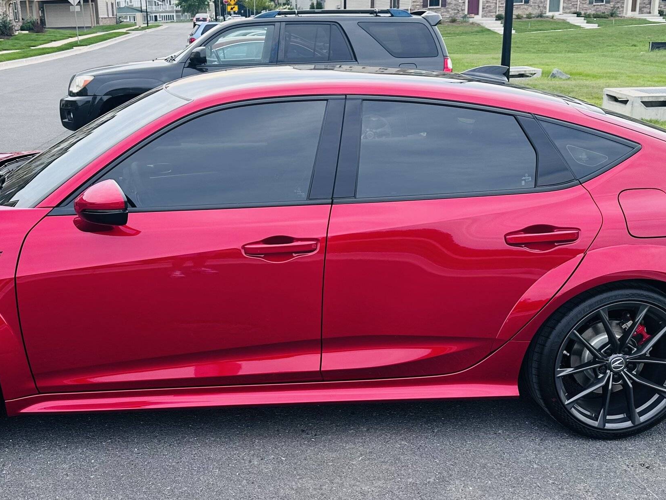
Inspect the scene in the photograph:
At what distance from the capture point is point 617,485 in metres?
3.42

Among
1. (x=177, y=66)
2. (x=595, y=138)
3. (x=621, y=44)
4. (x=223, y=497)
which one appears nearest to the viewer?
(x=223, y=497)

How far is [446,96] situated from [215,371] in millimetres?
1510

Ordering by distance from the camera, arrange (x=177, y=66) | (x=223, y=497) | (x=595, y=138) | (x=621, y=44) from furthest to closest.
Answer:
(x=621, y=44), (x=177, y=66), (x=595, y=138), (x=223, y=497)

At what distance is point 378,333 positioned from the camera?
3542 millimetres

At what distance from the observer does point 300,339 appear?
349 centimetres

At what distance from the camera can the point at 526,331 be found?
11.9 ft

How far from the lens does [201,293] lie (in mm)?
3339

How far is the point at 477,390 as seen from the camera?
146 inches

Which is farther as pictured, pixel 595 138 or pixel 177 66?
pixel 177 66

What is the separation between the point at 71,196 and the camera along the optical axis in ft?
11.0

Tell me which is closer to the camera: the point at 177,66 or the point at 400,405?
the point at 400,405

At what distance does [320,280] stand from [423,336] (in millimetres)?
525

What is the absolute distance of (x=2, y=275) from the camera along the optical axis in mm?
3199

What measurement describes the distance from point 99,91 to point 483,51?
92.0 feet

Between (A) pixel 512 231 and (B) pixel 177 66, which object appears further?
(B) pixel 177 66

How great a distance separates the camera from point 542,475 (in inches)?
137

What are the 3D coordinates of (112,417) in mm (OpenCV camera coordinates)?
(-999, 758, 3816)

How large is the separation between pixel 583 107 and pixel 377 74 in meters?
0.94

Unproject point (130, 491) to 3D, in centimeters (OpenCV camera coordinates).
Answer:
(-77, 92, 321)

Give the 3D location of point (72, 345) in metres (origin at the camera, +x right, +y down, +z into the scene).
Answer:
(-1.04, 0.38, 3.35)

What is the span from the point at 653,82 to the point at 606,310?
714 inches

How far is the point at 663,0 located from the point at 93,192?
230 ft
